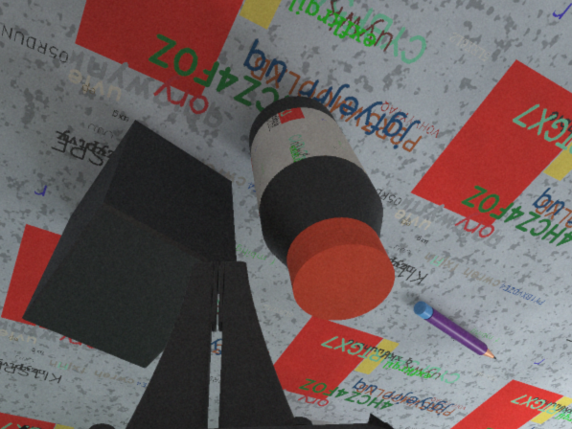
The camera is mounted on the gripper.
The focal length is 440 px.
What's the camera depth reading for the pen near 451,328?
(A) 5 inches
(B) 12 inches
(C) 7 inches
(D) 3 inches
Answer: B
depth check: pixel 22,75 vs the block near 135,248, which is farther
(A) pixel 22,75
(B) the block near 135,248
Answer: A
distance from camera to the bottle near 319,210?
(A) 5 inches
(B) 3 inches
Answer: A
pixel 198,145 or pixel 495,397 nearer to camera
(A) pixel 198,145
(B) pixel 495,397
Answer: A
nearer the camera? pixel 31,1 or pixel 490,229
(A) pixel 490,229
(B) pixel 31,1
Answer: B
distance from camera to pixel 493,59?
(A) 34 inches
(B) 8 inches
(C) 17 inches
(D) 4 inches
Answer: B
